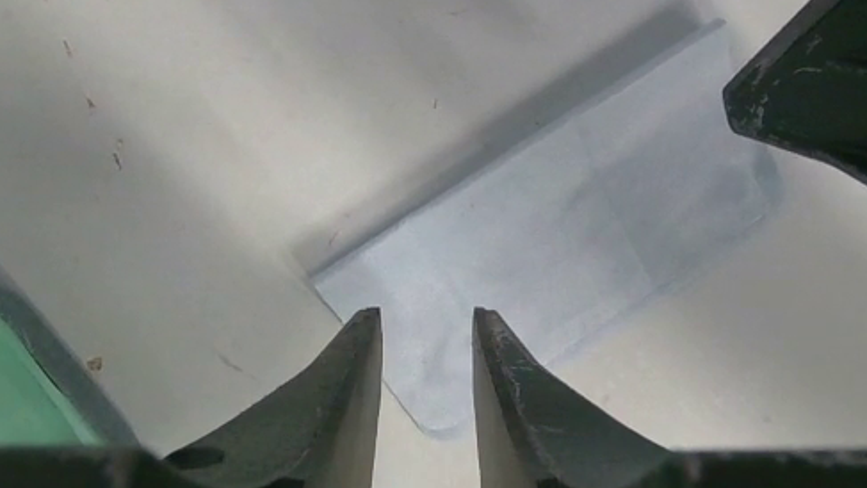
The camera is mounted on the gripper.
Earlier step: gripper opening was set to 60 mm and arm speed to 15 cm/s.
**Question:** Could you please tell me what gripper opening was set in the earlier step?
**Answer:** The gripper opening was set to 60 mm.

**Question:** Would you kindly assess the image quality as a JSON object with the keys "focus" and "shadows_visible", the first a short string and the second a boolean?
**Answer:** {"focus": "slightly soft", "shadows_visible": true}

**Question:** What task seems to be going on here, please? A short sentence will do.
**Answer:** The gripper seems to be handling or about to pick up a folded cloth.

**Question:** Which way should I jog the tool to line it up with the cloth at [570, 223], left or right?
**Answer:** right

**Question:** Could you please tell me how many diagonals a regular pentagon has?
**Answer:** Five diagonals

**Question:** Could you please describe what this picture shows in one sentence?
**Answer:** A gripper's two dark fingers point towards a pale blue-grey, folded cloth-like rectangle on a whitish surface, with part of a green object at the lower left and a dark object at the upper right.

